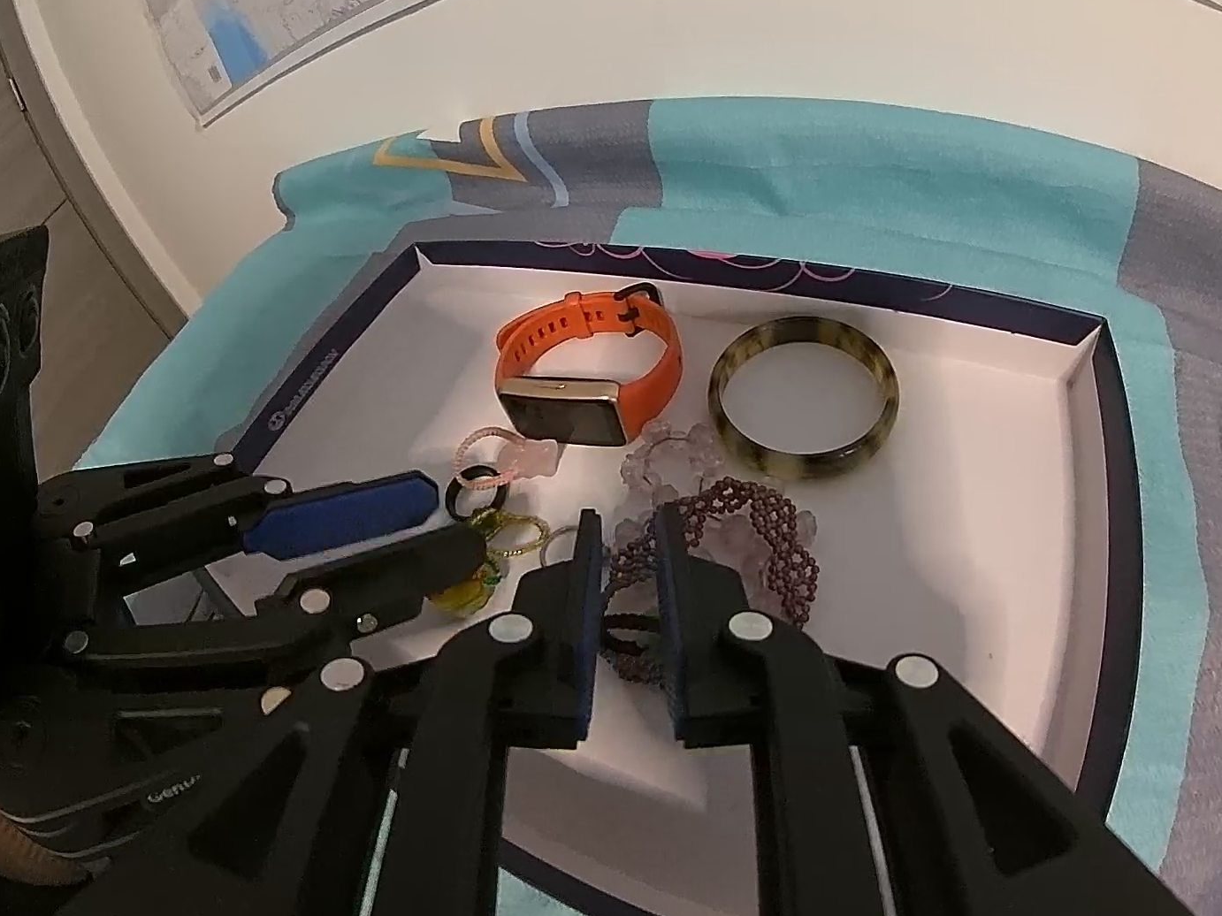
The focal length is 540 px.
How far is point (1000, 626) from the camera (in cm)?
10.6
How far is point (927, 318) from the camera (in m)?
0.156
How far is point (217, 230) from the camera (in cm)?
68.8
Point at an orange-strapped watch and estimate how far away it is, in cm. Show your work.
Position in the image: (588, 412)
Opposite edges: (495, 382), (681, 357)
Apparent size = √((681 - 495)² + (382 - 357)²) = 188 px
Actual size ≈ 6.1 cm
Depth = focal length · actual size / apparent size = 540 · 6.1 / 188 = 17.5 cm
